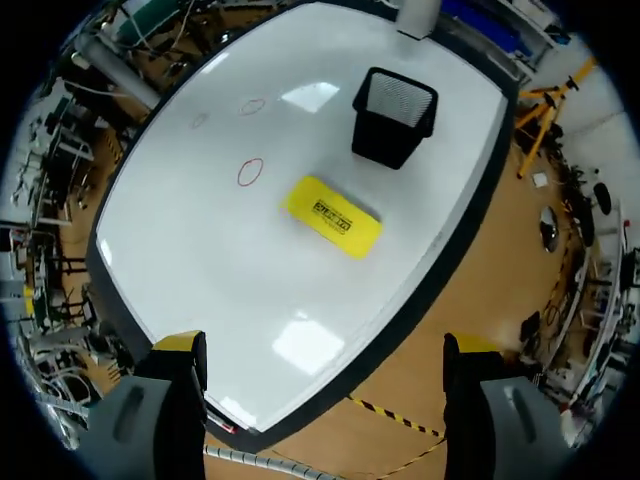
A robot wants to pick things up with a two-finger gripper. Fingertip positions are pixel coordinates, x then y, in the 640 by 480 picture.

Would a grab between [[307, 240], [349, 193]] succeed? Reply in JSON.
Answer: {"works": true}

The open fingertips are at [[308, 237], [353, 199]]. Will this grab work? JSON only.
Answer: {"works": true}

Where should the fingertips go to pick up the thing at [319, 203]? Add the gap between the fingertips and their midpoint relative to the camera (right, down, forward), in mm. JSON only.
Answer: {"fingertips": [[314, 242], [349, 195]], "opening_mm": 70, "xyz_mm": [9, -31, 250]}

